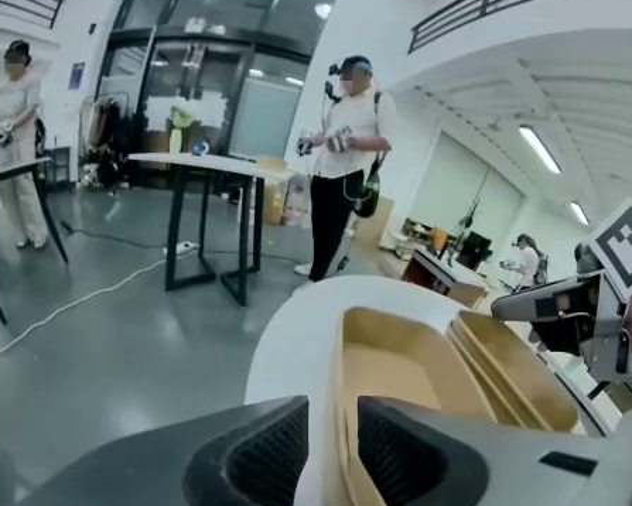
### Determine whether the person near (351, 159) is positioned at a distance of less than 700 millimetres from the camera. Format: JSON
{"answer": false}

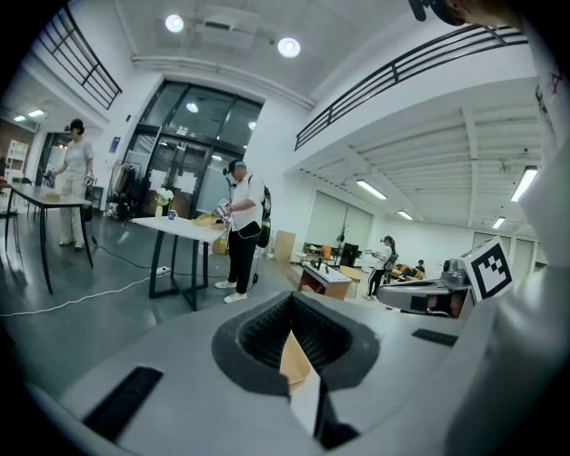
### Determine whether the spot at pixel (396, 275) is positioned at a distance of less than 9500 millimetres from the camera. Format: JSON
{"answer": true}

